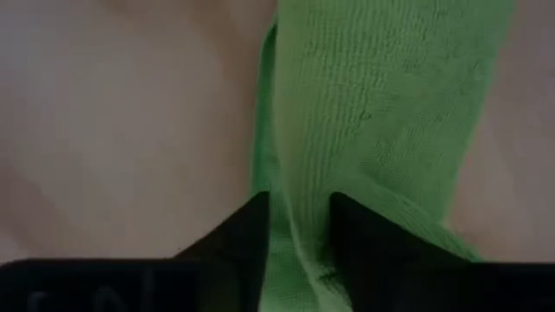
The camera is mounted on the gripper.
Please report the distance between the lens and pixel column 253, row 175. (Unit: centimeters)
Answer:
Approx. 13.6cm.
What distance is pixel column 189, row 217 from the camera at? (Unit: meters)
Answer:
Approx. 0.136m.
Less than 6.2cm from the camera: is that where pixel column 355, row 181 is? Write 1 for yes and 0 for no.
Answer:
0
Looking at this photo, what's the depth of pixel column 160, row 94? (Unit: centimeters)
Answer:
Approx. 12.7cm.
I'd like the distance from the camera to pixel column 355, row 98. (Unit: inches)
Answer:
Approx. 4.6in.
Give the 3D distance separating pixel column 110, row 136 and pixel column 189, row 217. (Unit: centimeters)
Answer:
Approx. 5.1cm.
